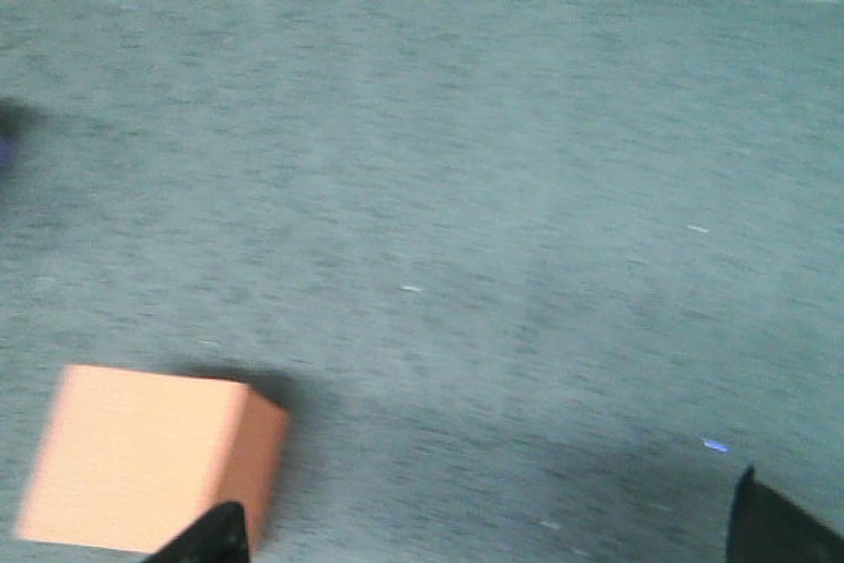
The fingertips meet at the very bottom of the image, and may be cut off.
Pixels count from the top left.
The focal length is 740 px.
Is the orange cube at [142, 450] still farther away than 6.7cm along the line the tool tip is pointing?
Yep
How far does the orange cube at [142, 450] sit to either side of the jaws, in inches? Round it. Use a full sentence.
The TCP must translate sideways to align with the orange cube at [142, 450], by 5in to the left.
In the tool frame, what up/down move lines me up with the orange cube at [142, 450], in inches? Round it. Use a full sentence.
The gripper's vertical error to the orange cube at [142, 450], expressed in its own frame, is 2in down.
